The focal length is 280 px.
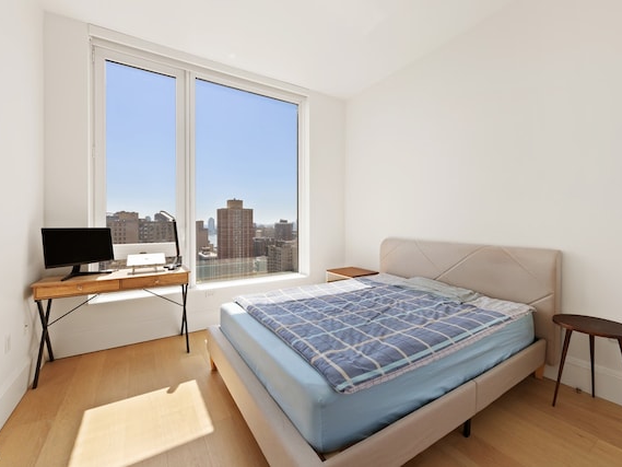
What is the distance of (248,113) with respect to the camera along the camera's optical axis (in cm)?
372

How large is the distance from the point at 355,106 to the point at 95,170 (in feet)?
11.1

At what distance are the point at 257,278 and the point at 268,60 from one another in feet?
8.88

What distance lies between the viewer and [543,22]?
2323 millimetres

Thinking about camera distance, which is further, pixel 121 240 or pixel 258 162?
pixel 258 162

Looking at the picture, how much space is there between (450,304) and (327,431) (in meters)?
1.57

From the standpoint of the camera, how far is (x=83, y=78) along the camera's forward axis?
2.55m

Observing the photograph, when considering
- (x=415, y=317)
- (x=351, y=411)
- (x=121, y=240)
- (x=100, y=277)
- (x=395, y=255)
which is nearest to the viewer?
(x=351, y=411)

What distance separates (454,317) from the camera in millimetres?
1982

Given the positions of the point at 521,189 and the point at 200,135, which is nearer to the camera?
the point at 521,189

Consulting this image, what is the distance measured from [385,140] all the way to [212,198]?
7.69ft

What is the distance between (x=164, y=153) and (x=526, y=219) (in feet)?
11.9

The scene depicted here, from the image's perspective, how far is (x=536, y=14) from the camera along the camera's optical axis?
235 cm

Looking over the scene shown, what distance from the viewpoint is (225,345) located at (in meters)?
2.03

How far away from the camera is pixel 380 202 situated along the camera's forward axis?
377 cm

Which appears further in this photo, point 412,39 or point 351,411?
point 412,39

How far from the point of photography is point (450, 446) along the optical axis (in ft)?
5.24

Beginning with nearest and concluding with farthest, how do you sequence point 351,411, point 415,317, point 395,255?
point 351,411, point 415,317, point 395,255

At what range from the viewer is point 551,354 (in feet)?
7.29

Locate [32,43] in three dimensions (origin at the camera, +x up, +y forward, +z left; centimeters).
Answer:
(153, 217, 225)

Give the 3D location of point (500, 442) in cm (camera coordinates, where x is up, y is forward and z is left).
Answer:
(-119, 164, -107)

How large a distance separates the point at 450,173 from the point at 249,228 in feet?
8.16

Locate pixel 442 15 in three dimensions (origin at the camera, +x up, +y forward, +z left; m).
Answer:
(1.96, 2.57, -1.18)
